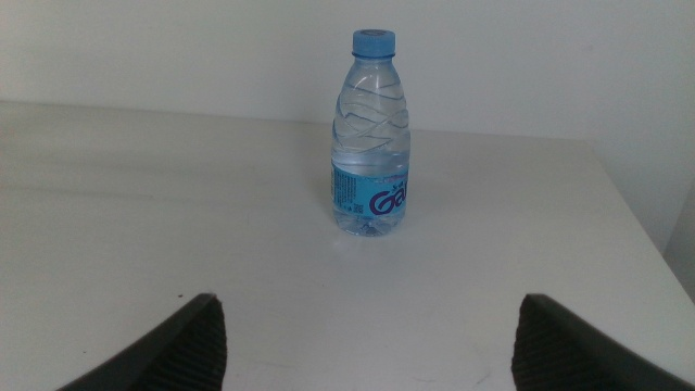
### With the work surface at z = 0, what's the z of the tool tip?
Roughly 6.3in

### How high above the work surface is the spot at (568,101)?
Roughly 1.8in

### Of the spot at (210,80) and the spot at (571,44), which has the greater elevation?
The spot at (571,44)

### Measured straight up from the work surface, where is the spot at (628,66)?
Roughly 3.7in

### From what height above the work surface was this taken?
Roughly 9.8in

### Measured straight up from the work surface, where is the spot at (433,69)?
Roughly 3.1in

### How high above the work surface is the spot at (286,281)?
Roughly 0.0in

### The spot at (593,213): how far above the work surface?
Roughly 0.0in

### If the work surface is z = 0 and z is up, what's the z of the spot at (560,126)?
Roughly 0.6in

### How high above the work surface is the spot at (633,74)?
Roughly 3.3in

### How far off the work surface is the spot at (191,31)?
Roughly 4.2in

